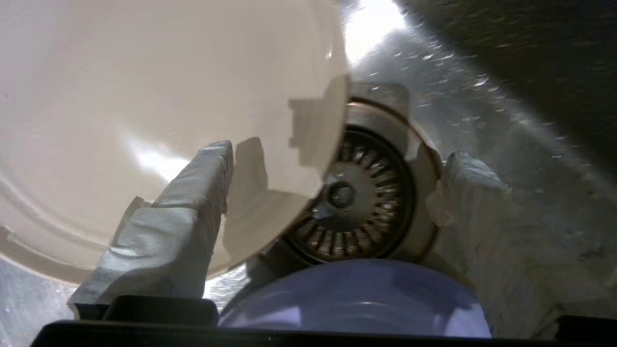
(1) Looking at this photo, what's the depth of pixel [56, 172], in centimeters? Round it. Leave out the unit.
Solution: 14
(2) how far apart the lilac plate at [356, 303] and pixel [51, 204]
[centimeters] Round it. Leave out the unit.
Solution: 15
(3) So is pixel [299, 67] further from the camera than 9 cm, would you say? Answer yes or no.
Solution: yes
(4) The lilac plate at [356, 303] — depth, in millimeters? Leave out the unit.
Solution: 146
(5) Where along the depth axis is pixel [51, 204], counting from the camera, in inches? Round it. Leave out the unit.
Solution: 6
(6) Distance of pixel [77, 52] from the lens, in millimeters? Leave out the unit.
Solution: 132
